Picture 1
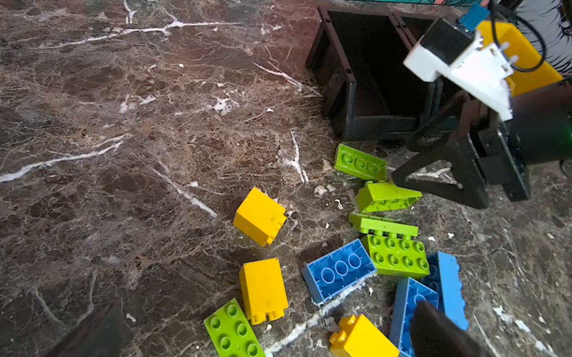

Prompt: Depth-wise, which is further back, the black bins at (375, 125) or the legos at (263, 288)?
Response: the black bins

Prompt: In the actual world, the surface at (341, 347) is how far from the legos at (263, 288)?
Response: 7.6 cm

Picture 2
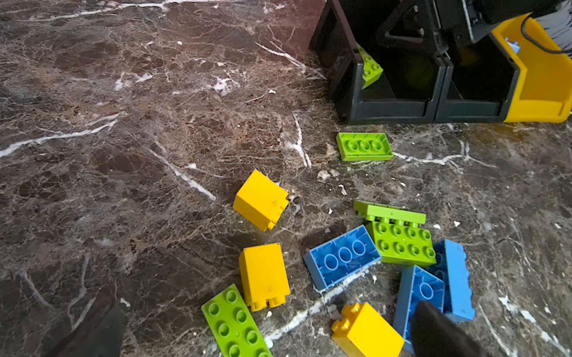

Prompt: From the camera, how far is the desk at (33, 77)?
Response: 28.9 cm

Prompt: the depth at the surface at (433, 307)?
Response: 9.4 cm

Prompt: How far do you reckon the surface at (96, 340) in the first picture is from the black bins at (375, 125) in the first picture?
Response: 35.2 cm

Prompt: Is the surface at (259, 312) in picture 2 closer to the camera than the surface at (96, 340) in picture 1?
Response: no

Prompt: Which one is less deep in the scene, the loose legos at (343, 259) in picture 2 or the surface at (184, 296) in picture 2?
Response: the surface at (184, 296) in picture 2

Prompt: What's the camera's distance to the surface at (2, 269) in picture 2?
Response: 21.9 cm

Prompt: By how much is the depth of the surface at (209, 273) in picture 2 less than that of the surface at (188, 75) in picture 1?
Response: 11.8 cm

